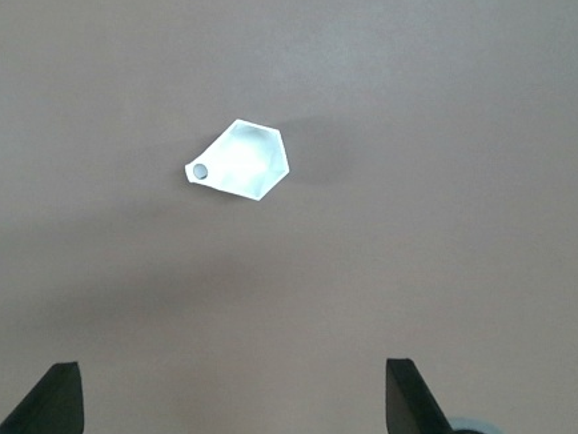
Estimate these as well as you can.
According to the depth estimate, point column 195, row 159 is sixty-three centimetres from the camera.
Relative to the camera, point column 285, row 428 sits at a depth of seventy-one centimetres.
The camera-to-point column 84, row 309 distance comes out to sixty-six centimetres.
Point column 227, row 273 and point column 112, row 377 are twenty-one centimetres apart.
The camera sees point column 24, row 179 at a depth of sixty-two centimetres.
